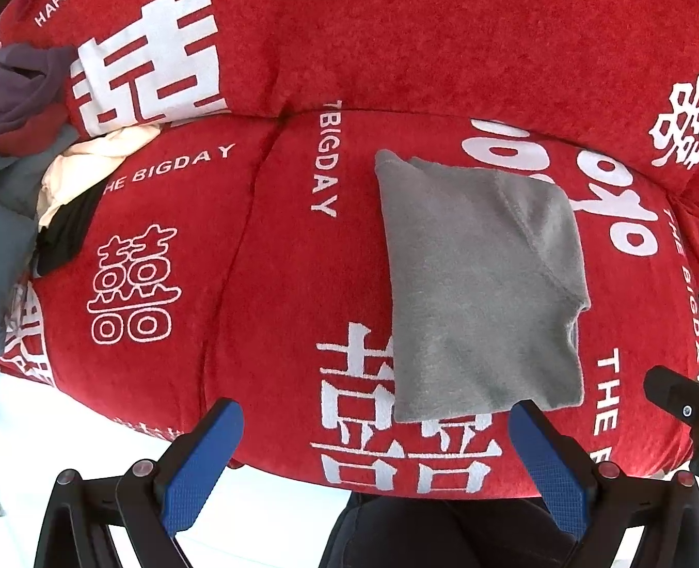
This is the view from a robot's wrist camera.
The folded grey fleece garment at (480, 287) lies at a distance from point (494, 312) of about 2.8 centimetres.
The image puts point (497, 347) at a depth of 27.6 centimetres.
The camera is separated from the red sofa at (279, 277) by 37.6 centimetres.
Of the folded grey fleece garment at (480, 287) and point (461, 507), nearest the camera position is the folded grey fleece garment at (480, 287).
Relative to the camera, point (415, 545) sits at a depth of 30.0 centimetres.
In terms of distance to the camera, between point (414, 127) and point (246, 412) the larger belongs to point (414, 127).
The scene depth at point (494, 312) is 28.2 centimetres.
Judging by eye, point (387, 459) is 31.4 centimetres from the camera.
